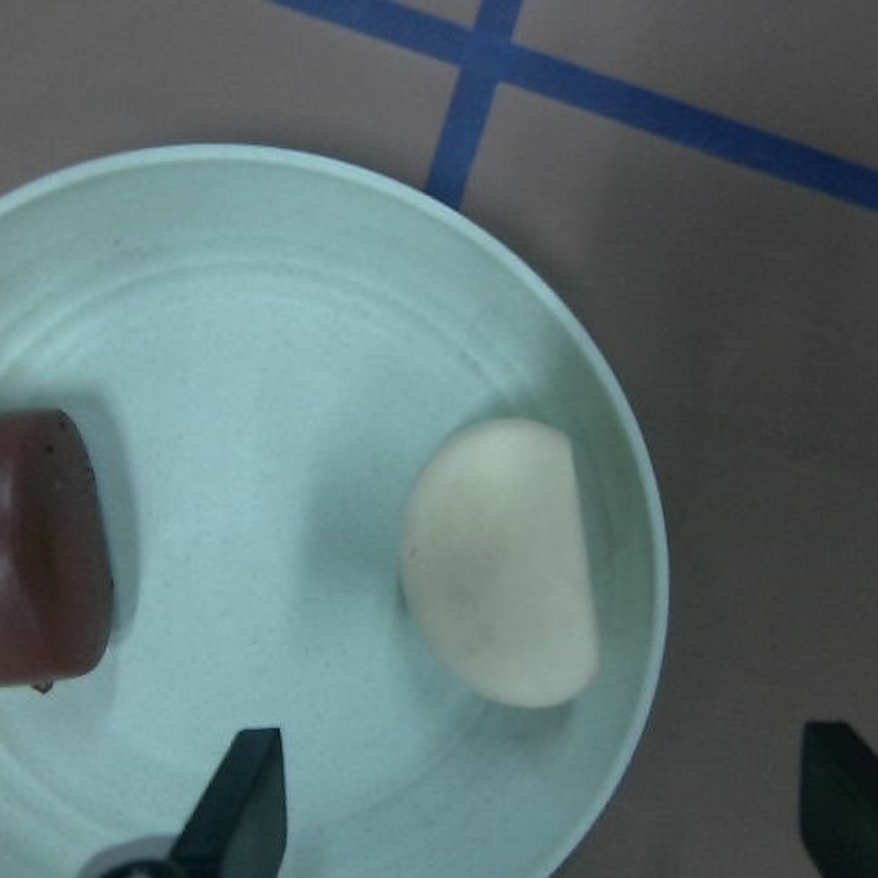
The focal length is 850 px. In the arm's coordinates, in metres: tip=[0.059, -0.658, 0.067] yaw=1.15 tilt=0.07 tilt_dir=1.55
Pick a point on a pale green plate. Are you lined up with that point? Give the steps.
Pale green plate: at (266, 328)
Where the gripper would land: (522, 700)
Gap right in the picture ≈ -0.058 m
Gap up in the picture ≈ 0.081 m
Picture right, in the arm's axes = (cos(yaw), sin(yaw)) = (cos(1.15), sin(1.15)) = (0.408, 0.913)
Picture up, in the arm's axes = (-sin(yaw), cos(yaw)) = (-0.913, 0.408)
Move = gap right × picture right + gap up × picture up = -0.058 × (0.408, 0.913) + 0.081 × (-0.913, 0.408) = (-0.098, -0.020) m
Goal = tip + move = (0.059, -0.658) + (-0.098, -0.020) = (-0.039, -0.678) m
Length of the move = √((-0.098)² + (-0.020)²) = 0.100 m
Lined up (within 0.02 m)? 0.100 ≥ 0.02, so no
